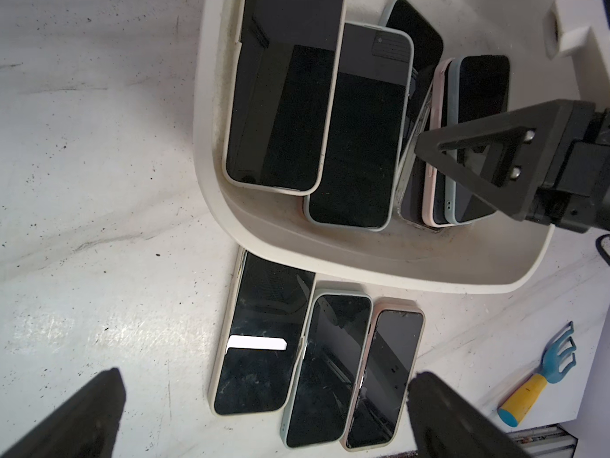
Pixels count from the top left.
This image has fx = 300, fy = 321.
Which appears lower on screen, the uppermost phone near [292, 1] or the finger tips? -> The finger tips.
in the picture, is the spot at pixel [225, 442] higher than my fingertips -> No.
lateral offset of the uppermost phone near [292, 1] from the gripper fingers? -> 1.6 centimeters right.
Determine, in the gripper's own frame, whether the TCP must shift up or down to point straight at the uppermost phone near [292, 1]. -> Up.
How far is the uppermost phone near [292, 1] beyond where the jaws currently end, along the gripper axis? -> About 18.5 centimeters.
